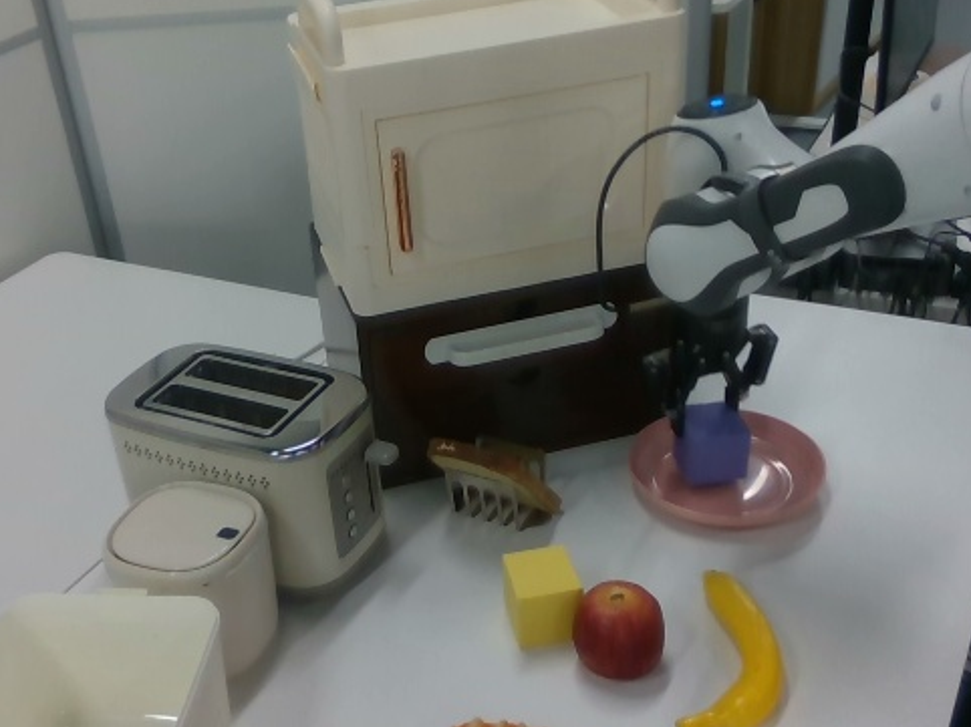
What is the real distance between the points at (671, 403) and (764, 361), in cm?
10.1
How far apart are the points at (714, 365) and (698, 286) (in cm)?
24.9
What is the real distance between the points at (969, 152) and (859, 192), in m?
0.07
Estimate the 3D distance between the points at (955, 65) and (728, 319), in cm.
38.1
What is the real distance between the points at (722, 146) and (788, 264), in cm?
12.1
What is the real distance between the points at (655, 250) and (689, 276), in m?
0.04
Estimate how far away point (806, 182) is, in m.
0.88
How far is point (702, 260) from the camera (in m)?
0.98
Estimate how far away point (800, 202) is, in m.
0.88
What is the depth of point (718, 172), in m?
1.06
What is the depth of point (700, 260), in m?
0.98
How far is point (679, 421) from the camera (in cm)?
126.1
